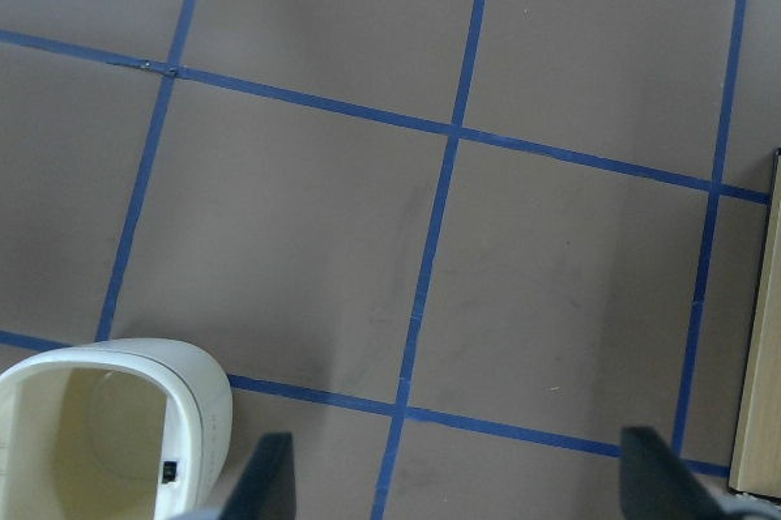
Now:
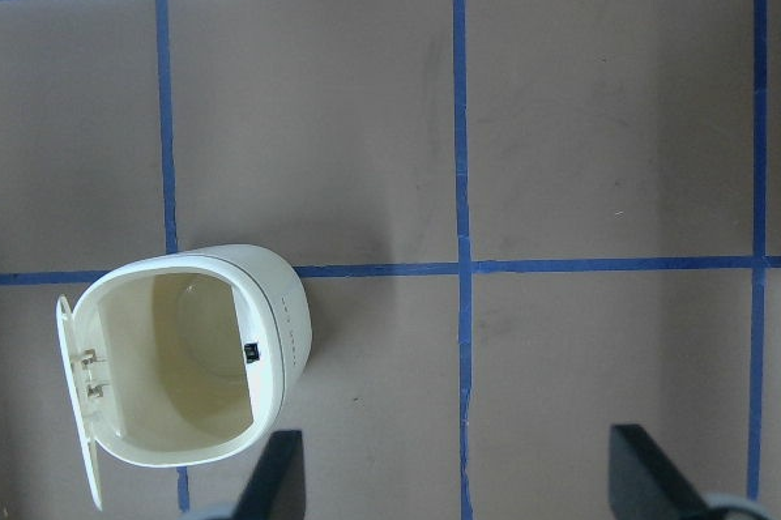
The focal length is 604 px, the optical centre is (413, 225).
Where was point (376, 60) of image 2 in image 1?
[360, 192]
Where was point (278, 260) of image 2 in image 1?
[215, 367]
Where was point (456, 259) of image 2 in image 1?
[392, 400]
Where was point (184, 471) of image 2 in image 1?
out of view
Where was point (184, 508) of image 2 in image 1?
out of view
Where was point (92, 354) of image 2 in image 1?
out of view
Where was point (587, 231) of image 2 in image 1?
[522, 400]
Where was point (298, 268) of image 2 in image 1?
[232, 377]
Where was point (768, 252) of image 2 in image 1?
[683, 455]
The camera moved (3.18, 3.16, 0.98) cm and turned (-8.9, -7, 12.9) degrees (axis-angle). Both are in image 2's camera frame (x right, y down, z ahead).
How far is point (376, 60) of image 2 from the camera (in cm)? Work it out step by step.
Same point in image 1: (360, 192)
Lens distortion: small
With the camera's turn undone = (360, 192) rotated by (8.9, 7, -12.9) degrees = (416, 102)
Shift in y = 102 - 60 = 42 px
Pixels from centre = 102 - 225 = -123 px
Depth = (focal length * move down - pixels from centre * move ahead) / shift = (604 * 3.16 - (-123) * 0.98) / 42 = (1908.64 - (-120.54)) / 42 = 2029.18 / 42 = 48.3 cm
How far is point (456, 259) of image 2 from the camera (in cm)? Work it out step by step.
Same point in image 1: (392, 400)
Lens distortion: small
With the camera's turn undone = (392, 400) rotated by (8.9, 7, -12.9) degrees = (493, 295)
Shift in x = 493 - 456 = 37 px
Pixels from centre = 493 - 413 = 80 px
Depth = (focal length * move right - pixels from centre * move ahead) / shift = (604 * 3.18 - 80 * 0.98) / 37 = (1920.72 - 78.4) / 37 = 1842.32 / 37 = 49.8 cm
